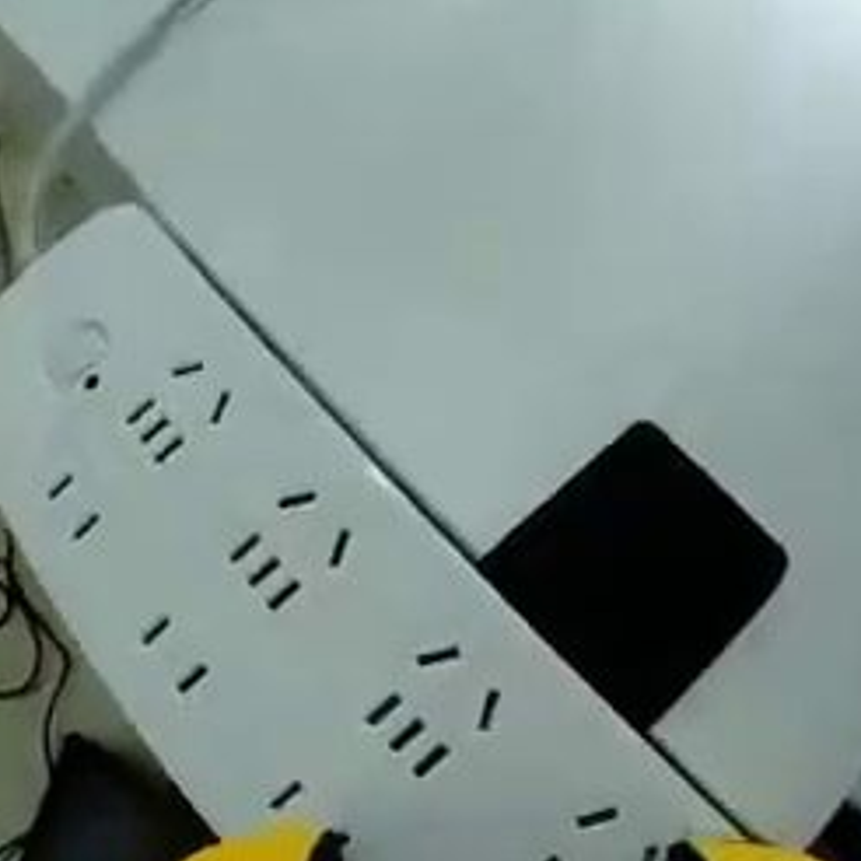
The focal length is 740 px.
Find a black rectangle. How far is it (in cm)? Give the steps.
Location: (635, 575)
Edges: (561, 491), (719, 649)
Size in the image = √((719 - 561)² + (649 - 491)²) = 223 px
Real size ≈ 4.9 cm
Distance = focal length × real size / size in the image = 740 × 4.9 / 223 = 16.3 cm
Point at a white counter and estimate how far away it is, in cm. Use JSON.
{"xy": [656, 117], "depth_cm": 21.6}
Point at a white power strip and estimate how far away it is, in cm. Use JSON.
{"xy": [306, 607], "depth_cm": 13.6}
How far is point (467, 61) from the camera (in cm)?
22.0
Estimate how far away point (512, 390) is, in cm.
17.1
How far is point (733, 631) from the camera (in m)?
0.15
